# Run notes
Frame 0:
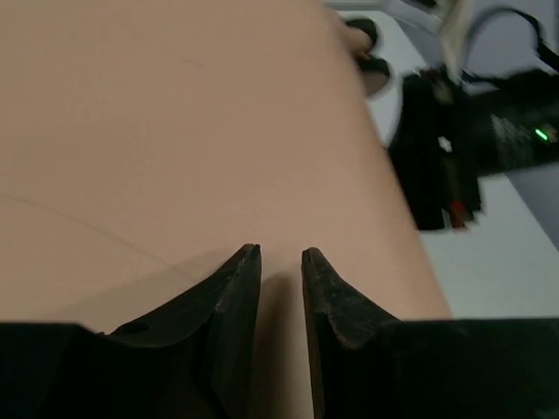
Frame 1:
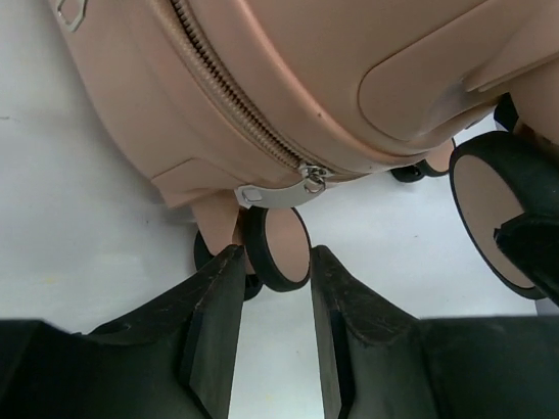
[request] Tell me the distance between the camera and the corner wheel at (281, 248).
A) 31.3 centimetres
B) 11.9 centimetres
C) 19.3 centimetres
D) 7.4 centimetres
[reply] C
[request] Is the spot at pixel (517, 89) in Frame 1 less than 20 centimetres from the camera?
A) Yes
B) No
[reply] A
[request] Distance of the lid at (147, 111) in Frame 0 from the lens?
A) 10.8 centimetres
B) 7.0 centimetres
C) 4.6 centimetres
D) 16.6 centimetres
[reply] D
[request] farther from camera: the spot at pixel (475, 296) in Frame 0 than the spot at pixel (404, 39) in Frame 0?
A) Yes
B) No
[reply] B
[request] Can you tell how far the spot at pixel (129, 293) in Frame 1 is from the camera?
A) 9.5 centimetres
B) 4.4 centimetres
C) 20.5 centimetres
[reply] C
